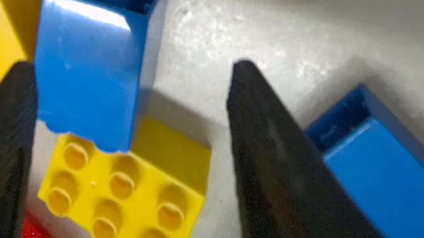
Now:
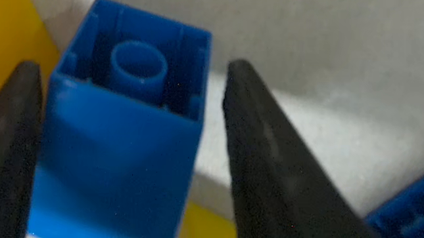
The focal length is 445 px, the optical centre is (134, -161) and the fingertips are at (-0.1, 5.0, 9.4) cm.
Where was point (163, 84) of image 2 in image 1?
out of view
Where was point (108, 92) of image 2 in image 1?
[86, 0]
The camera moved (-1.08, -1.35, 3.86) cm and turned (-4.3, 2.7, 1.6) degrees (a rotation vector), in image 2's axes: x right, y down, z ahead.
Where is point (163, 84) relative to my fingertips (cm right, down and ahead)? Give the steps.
Match in image 1: out of view, so can't triangulate
Depth by eye: about 9.5 cm
Right of the camera: about 0.6 cm
Down from the camera: about 4.9 cm
Offset = (right, down, depth) - fingertips = (0.6, 4.9, 9.5) - (-0.1, 5.0, 9.4) = (0.7, -0.1, 0.1) cm
Is that point where the fingertips would close? yes
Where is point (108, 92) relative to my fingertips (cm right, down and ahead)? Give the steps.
Match in image 1: (86, 0)
Lens distortion: small
Without the rotation = (86, 0) rotated by (4.3, -2.7, -1.6) degrees = (70, -34)
Disparity in y = -34 - 92 = -126 px
Pixels from centre = -34 - (-161) = 127 px
Depth = (focal length * move down - pixels from centre * move ahead) / disparity = (445 * (-1.35) - 127 * 3.86) / (-126) = (-600.75 - 490.22) / (-126) = -1090.97 / (-126) = 8.7 cm
Right of the camera: about -0.5 cm
Down from the camera: about 4.6 cm
Offset = (right, down, depth) - fingertips = (-0.5, 4.6, 8.7) - (-0.1, 5.0, 9.4) = (-0.4, -0.4, -0.7) cm
Is that point where the fingertips would close? yes
